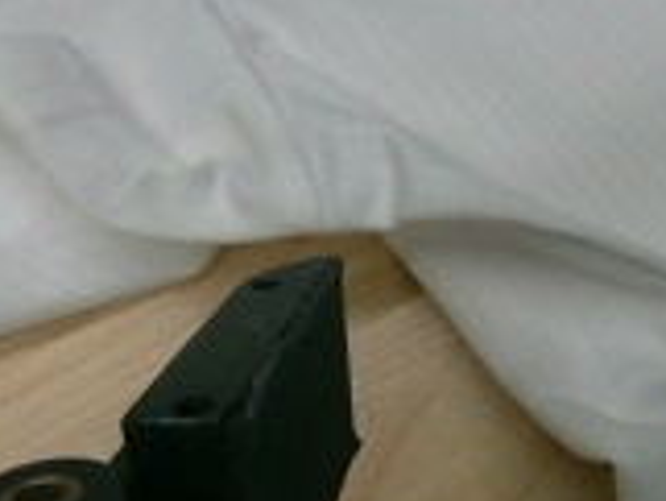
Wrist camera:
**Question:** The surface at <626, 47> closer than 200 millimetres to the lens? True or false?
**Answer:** True

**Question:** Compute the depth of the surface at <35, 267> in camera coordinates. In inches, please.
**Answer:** 6.3 inches

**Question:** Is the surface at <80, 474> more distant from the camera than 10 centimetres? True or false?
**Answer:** False

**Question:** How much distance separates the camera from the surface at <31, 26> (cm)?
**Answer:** 18.2 centimetres

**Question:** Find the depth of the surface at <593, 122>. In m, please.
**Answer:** 0.150 metres

